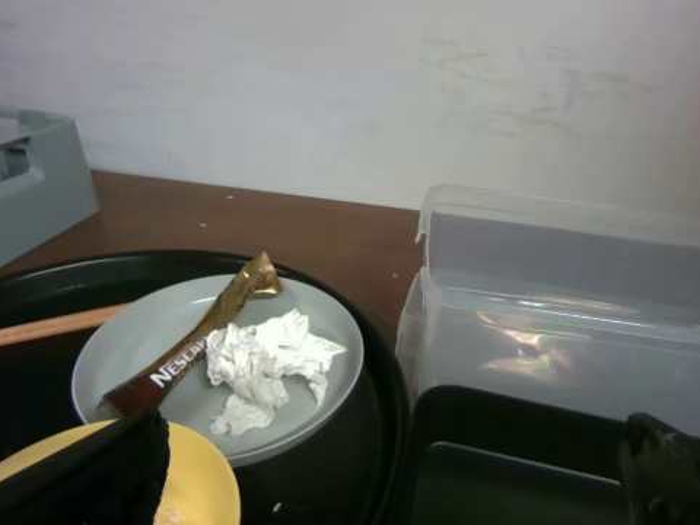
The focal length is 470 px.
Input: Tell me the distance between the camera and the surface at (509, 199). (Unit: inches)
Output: 16.3 inches
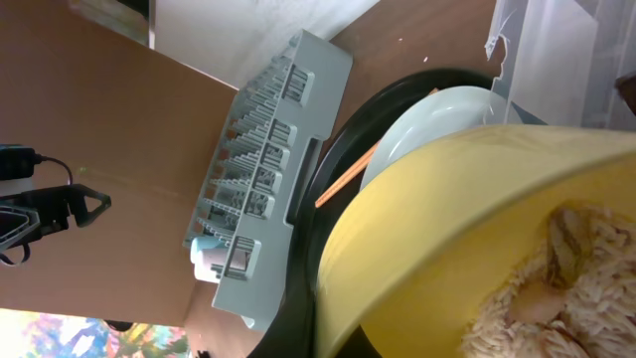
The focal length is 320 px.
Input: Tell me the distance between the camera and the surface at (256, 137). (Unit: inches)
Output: 27.9 inches
